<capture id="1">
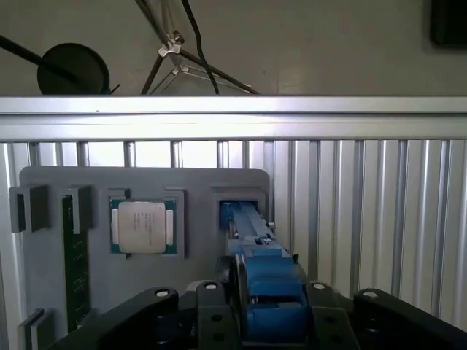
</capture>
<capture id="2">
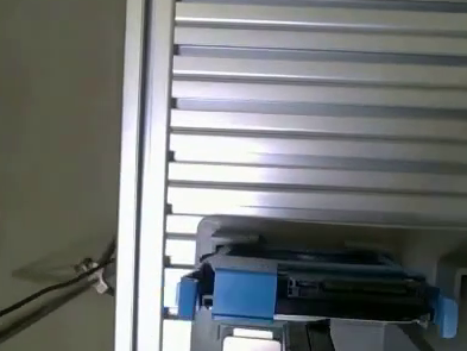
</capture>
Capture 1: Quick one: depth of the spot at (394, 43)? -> 1057 millimetres
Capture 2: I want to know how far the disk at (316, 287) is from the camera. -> 194 millimetres
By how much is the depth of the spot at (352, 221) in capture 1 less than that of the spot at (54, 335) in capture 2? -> 960 millimetres
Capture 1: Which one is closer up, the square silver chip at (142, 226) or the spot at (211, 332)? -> the spot at (211, 332)
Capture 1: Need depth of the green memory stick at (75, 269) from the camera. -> 228 millimetres
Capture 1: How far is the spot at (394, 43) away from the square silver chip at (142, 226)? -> 1195 millimetres
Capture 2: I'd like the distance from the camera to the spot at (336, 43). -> 345 millimetres
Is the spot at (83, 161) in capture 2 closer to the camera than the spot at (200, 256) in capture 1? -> no
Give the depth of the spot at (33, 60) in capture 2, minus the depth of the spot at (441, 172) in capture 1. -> 976 millimetres
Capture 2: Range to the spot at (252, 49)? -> 352 millimetres
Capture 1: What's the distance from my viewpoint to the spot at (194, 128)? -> 242 millimetres
